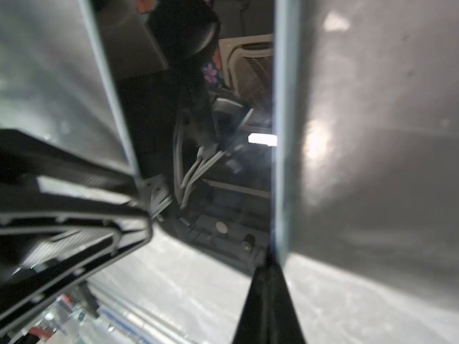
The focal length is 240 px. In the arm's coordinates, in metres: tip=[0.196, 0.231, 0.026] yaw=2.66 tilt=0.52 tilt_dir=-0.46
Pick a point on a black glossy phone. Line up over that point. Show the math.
Black glossy phone: pixel (222, 193)
Spot straight below the gripper: (275, 255)
Error right in the image ≈ -0.027 m
Error up in the image ≈ 0.020 m
Image right, in the arm's axes = (cos(yaw), sin(yaw)) = (cos(2.66), sin(2.66)) = (-0.886, 0.463)
Image up, in the arm's axes = (-sin(yaw), cos(yaw)) = (-0.463, -0.886)
Move = error right * image right + error up * image up = -0.027 * (-0.886, 0.463) + 0.020 * (-0.463, -0.886) = (0.015, -0.030) m
New position = tip + move = (0.196, 0.231) + (0.015, -0.030) = (0.211, 0.201) m
Distance to move = sqrt(0.015^2 + (-0.030)^2) = 0.034 m
Lined up already (within 0.02 m)? 0.034 >= 0.02, so no
